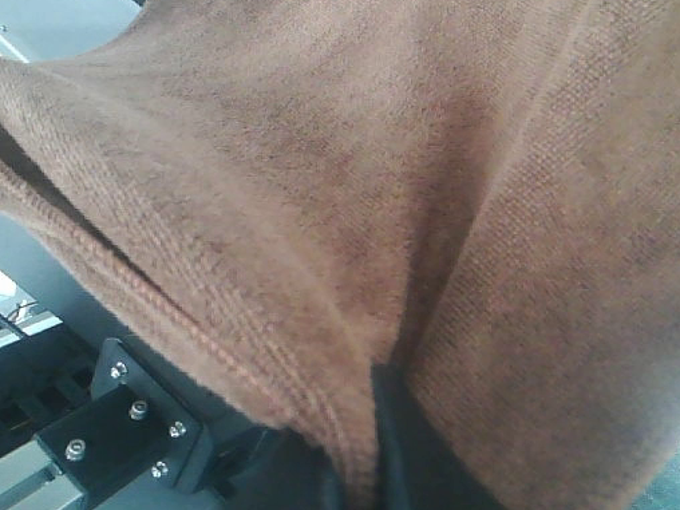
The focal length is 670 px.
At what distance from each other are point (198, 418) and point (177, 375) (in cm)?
3.1

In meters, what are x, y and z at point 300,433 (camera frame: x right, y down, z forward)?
(-0.005, 0.024, 0.092)

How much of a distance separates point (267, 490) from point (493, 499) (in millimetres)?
26

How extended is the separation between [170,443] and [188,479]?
0.028 meters

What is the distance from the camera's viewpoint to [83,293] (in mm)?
503

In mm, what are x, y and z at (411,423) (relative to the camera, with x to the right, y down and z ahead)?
(10, 24, 95)

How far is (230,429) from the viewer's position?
40.0cm

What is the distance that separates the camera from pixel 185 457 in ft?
1.294

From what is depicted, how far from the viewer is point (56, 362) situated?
1.724 feet

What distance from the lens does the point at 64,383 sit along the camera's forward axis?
53.0 centimetres

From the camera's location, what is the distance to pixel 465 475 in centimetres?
8.3

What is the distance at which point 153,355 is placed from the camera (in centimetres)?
40.3

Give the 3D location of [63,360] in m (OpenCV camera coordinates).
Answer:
(-0.214, 0.082, 0.529)

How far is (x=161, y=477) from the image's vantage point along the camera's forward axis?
0.411 meters

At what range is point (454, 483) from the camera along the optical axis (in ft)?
0.265

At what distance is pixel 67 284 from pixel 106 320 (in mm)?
39
